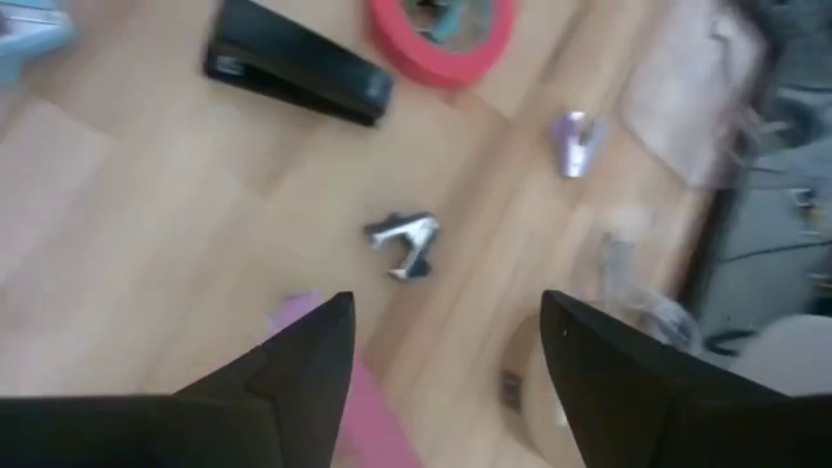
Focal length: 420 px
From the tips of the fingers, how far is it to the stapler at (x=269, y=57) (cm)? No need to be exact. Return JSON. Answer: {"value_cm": 20}
